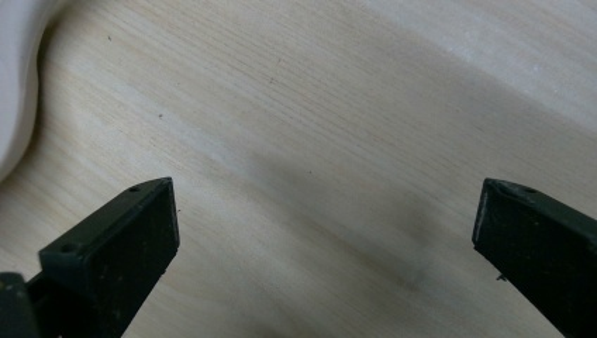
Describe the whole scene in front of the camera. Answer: Two black gripper fingers reach in from the lower left and lower right over a pale, wood-grained surface. The space between them is empty apart from soft shadows and a few tiny dark specks. A smooth, curved white object is partly visible at the upper left edge.
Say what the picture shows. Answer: An open black gripper is held over a mostly bare, light wood-grained surface, with part of a curved white object at the upper left.
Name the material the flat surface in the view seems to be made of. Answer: Light wood or wood-effect laminate.
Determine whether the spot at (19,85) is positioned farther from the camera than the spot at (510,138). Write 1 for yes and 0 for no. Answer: 1
